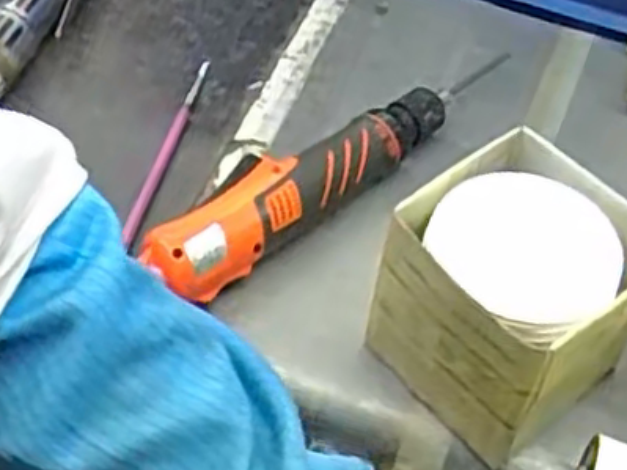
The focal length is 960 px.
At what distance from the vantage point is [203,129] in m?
0.630

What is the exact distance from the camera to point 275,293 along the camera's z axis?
0.559 metres

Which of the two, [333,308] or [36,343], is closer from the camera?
[36,343]

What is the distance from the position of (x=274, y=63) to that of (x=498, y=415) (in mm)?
305

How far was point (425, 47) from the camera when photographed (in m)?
0.670

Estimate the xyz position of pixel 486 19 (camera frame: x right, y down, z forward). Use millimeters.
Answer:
(127, -158, 703)

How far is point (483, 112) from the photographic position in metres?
0.651

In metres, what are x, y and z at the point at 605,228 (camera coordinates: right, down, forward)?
(0.145, -0.003, 0.478)

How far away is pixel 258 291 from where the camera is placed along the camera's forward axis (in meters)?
0.561

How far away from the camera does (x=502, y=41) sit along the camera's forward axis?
0.681 m

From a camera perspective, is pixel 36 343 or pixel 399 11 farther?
pixel 399 11

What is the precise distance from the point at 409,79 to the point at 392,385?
217mm

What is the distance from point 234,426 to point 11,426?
0.074 metres

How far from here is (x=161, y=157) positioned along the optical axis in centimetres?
65.8

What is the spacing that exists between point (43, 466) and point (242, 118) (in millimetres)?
357

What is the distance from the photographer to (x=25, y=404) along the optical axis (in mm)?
315

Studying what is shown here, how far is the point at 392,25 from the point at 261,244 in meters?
0.231

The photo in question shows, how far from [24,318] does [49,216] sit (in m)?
0.035

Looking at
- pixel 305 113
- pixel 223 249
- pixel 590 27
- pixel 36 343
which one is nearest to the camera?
pixel 36 343

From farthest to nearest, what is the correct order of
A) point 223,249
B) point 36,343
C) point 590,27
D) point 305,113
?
point 590,27 → point 305,113 → point 223,249 → point 36,343

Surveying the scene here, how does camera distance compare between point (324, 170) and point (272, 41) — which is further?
point (272, 41)

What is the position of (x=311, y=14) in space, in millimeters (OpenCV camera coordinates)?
(-1, -160, 694)

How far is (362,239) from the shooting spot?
1.861 ft
